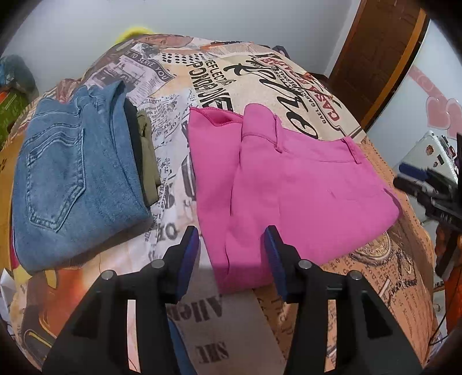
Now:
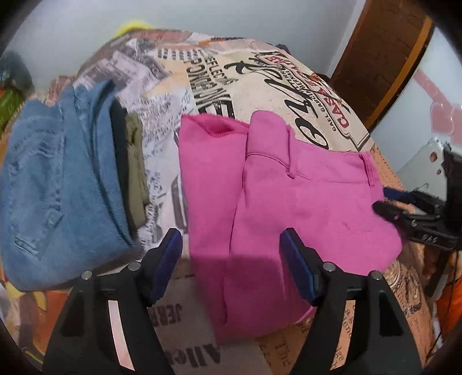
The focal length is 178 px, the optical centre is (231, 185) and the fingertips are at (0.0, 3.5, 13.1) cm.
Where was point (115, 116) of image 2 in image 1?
[128, 112]
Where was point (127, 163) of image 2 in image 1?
[141, 151]
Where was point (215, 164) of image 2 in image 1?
[218, 146]
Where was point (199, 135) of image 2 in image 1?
[204, 124]
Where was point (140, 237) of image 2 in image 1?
[152, 212]
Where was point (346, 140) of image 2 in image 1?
[336, 132]
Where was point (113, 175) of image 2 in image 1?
[130, 158]
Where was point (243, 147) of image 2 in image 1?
[239, 133]
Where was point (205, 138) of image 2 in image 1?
[209, 126]
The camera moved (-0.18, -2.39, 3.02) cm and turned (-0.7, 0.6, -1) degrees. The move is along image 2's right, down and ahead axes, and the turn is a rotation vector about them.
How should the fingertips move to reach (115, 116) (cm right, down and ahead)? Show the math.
In image 1: (128, 112)
Lens distortion: too large to triangulate
Depth by eye ≈ 18.3 cm
Right of the camera ≈ -15.2 cm
Down from the camera ≈ -9.0 cm
From the fingertips = (right, down, depth) − fingertips = (-15.2, -9.0, 18.3) − (0.0, 3.5, 13.1) = (-15.2, -12.5, 5.2) cm
Would the fingertips close on that exact spot? no
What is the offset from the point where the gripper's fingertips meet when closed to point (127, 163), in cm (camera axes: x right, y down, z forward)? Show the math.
In image 1: (141, 151)
Lens distortion: too large to triangulate
Depth by eye ≈ 16.9 cm
Right of the camera ≈ -11.4 cm
Down from the camera ≈ -2.4 cm
From the fingertips = (right, down, depth) − fingertips = (-11.4, -2.4, 16.9) − (0.0, 3.5, 13.1) = (-11.4, -5.9, 3.8) cm
Would the fingertips close on that exact spot? no
